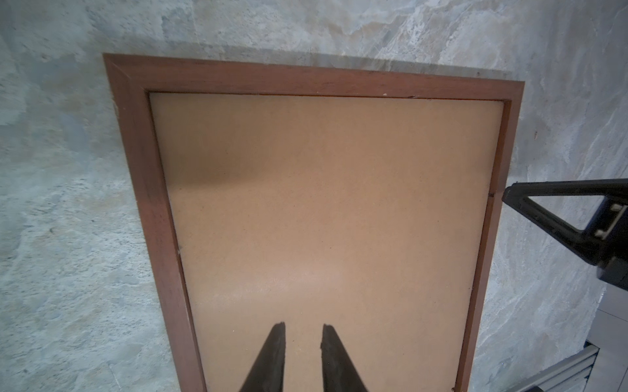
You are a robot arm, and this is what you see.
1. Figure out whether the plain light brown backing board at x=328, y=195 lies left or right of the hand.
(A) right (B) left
A
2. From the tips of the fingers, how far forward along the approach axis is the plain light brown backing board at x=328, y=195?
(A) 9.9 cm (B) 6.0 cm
A
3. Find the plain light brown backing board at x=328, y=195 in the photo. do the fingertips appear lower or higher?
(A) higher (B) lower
B
